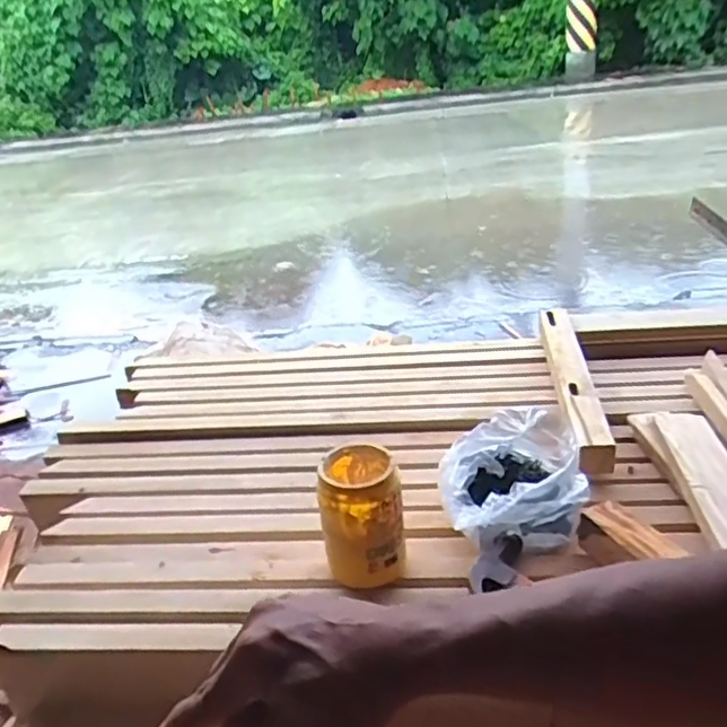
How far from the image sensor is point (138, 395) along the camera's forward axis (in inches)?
50.54

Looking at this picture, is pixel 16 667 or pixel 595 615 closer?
pixel 595 615

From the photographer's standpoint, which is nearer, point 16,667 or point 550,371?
point 16,667

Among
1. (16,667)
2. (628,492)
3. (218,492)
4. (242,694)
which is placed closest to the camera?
(242,694)

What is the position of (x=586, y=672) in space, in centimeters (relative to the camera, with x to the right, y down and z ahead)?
(12.7, 17.6, 38.8)

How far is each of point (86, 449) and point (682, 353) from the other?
39.94 inches

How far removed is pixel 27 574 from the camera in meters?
0.868

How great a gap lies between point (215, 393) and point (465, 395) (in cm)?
45.5

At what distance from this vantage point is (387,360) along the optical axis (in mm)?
1281

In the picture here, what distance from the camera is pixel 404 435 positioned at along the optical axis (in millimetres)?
1075

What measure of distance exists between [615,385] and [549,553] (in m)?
0.401

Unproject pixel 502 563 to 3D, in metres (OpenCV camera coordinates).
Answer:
(0.156, 0.224, 0.762)

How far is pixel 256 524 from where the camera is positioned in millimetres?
931

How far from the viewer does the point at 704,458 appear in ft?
2.809

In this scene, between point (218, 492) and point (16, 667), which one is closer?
point (16, 667)

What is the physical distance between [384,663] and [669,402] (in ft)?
2.745

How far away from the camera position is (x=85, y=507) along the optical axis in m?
0.991

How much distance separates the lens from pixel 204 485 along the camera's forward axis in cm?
102.2

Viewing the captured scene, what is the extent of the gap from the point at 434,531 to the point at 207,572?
288 millimetres

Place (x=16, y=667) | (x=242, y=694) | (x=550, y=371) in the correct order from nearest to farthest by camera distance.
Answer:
(x=242, y=694) → (x=16, y=667) → (x=550, y=371)

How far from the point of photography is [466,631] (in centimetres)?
37.2

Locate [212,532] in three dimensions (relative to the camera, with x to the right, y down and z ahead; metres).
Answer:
(-0.204, 0.228, 0.922)

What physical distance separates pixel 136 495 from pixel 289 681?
716 mm
